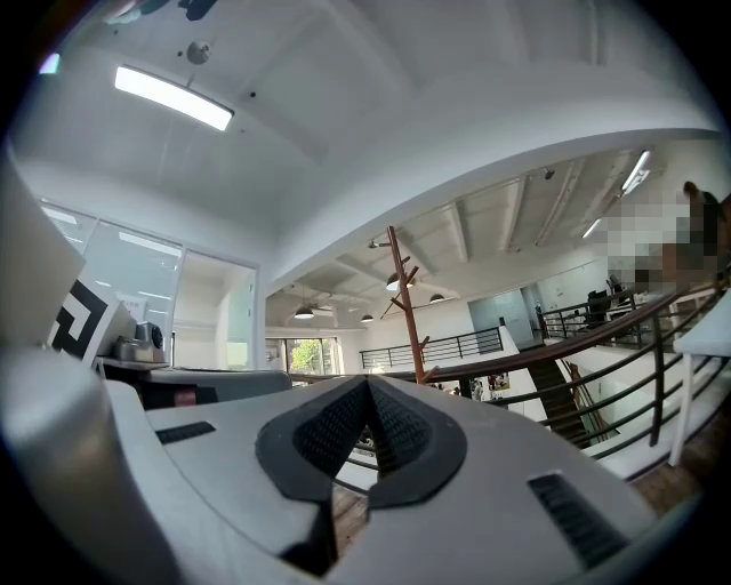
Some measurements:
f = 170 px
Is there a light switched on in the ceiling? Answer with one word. Yes
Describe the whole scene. A wide, fisheye view looks across the upper floor of a bright white building, with grey gripper jaws with black textured pads in the foreground. A curved railing with dark bars runs along an open drop to the right, and a brown wooden post with pegs stands near the middle. Glass partitions are on the left, lights hang from the ceiling further back, and part of the right side is blurred out with blocks.
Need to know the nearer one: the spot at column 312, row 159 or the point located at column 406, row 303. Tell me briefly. The point located at column 406, row 303 is nearer.
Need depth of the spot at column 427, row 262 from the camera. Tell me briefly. Somewhere near 6.27 meters.
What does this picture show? It shows a fisheye view past a grey and black gripper into a white, office-like interior with a curved railing and a brown pegged post.
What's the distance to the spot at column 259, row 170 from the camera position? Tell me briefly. I'd estimate 2.15 meters.
